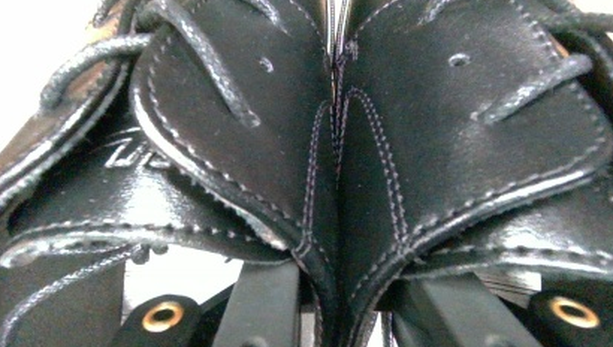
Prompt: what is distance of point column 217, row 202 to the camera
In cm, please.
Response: 7cm or so.

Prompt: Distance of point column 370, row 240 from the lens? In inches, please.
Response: About 3in from the camera.

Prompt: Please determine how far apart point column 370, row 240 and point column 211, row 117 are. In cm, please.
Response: Close to 4cm.

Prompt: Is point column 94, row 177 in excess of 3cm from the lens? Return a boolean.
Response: True

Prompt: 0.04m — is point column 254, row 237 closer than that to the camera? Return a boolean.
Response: False

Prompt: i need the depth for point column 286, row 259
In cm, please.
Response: 7cm or so.

